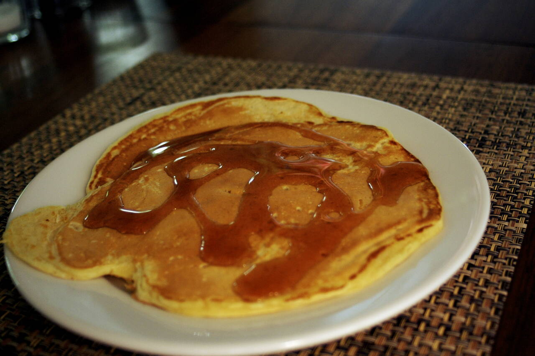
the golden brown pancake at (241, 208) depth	15.8 inches.
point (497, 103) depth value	21.4 inches.
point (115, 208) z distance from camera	16.3 inches.
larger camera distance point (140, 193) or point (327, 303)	Point (140, 193).
